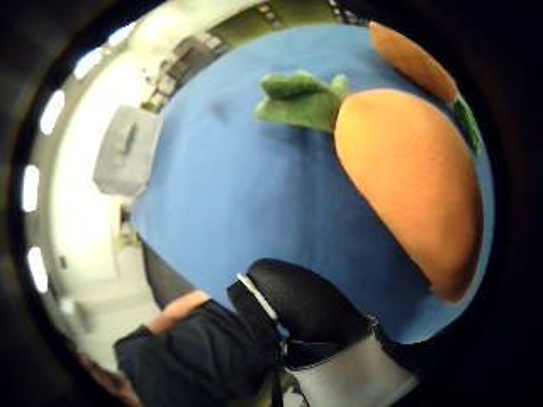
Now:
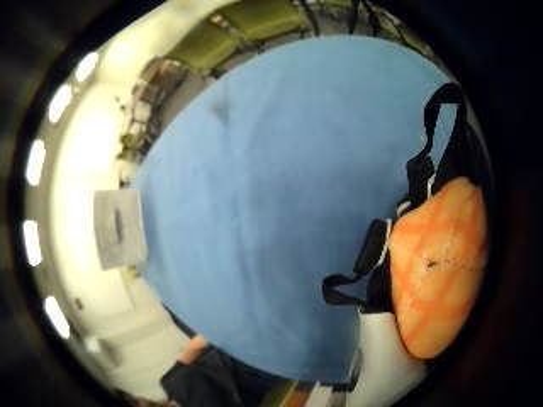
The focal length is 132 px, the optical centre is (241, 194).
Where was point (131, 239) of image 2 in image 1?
[138, 157]
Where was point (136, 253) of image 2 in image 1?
[138, 175]
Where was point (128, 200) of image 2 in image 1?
[148, 121]
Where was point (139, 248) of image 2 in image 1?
[143, 170]
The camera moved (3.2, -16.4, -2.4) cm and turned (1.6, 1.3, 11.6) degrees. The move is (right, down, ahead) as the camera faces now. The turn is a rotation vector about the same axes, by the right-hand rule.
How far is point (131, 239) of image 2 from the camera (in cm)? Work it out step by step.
Same point in image 1: (138, 157)
Lens distortion: too large to triangulate
Depth by eye ≈ 29.7 cm
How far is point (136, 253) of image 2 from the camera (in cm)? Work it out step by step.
Same point in image 1: (138, 175)
Lens distortion: too large to triangulate
Depth by eye ≈ 29.7 cm
